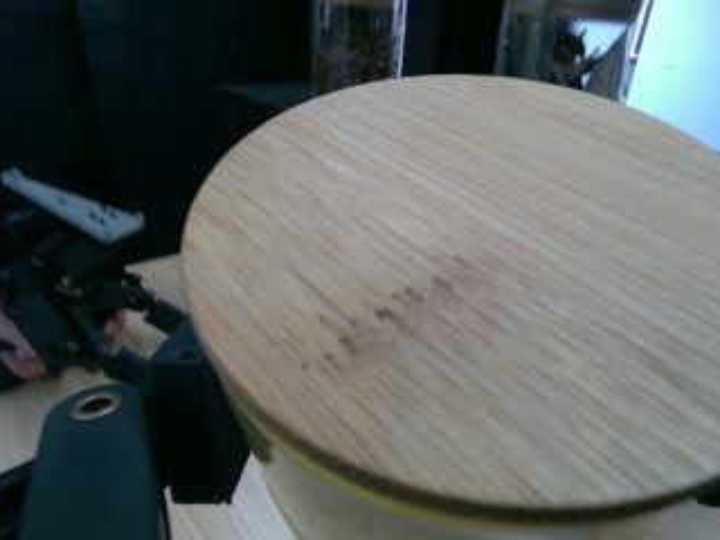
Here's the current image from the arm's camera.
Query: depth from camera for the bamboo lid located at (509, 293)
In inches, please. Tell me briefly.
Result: It's roughly 2.6 inches from the lens.
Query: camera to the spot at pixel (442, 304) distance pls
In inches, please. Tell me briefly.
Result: About 2.5 inches.
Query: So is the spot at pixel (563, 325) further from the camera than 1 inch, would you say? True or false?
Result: True.
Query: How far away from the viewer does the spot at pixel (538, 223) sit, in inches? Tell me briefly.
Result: About 2.9 inches from the camera.
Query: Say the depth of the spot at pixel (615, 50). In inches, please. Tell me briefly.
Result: 8.0 inches from the camera.
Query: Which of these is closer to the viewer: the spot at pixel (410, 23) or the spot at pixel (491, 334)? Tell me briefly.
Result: Going with the spot at pixel (491, 334).
